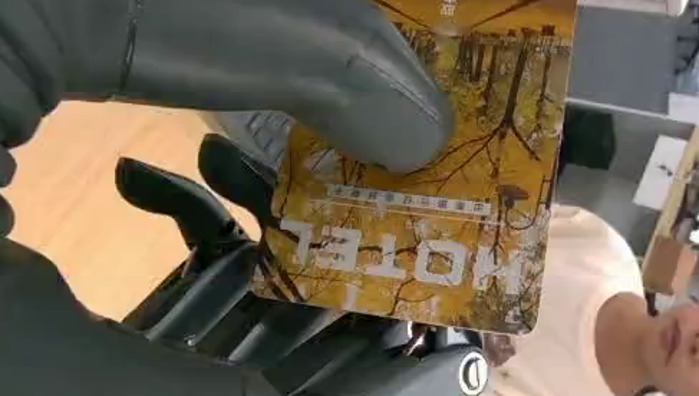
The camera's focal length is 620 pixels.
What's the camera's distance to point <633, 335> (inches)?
32.3

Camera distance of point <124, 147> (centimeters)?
46.9

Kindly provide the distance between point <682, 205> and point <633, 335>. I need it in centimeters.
233.9

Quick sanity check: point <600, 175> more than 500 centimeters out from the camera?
No.

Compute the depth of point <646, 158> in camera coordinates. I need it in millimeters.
3011

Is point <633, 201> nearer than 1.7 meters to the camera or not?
No.

